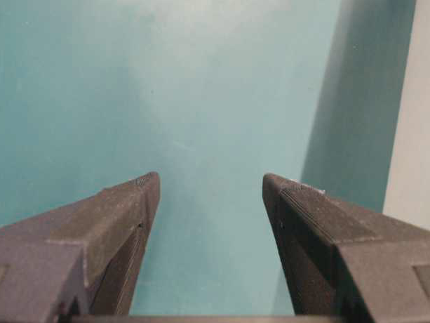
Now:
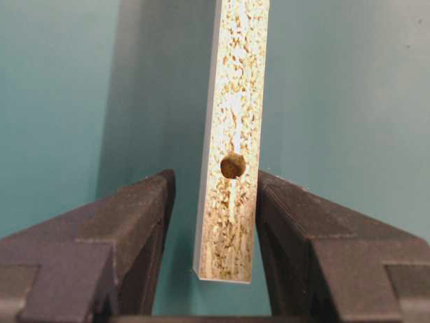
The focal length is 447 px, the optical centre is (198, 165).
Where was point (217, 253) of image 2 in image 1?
out of view
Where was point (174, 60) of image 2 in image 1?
[368, 99]
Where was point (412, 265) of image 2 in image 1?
on the gripper
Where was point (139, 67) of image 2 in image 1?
[341, 100]
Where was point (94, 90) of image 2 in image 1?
[303, 110]
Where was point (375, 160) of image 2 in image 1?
out of view
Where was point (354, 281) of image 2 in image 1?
on the gripper
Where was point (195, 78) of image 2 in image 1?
[383, 116]
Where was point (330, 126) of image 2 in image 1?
out of view
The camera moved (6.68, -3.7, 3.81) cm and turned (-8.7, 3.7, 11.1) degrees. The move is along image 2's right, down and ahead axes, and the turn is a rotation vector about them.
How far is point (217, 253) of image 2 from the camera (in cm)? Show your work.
Match in image 1: out of view, so can't triangulate
Depth ≈ 13.0 cm
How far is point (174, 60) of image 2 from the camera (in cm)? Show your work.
Match in image 1: (368, 99)
Lens distortion: small
Corrected for the turn = (368, 99) rotated by (8.7, -3.7, -11.1) degrees = (319, 0)
Parallax in x = 319 − 174 = 145 px
Pixels from centre = 319 − 198 = 121 px
Depth = (focal length × move right − pixels from centre × move ahead) / parallax = (447 × 6.68 − 121 × 3.81) / 145 = (2985.96 − 461.01) / 145 = 2524.95 / 145 = 17.4 cm
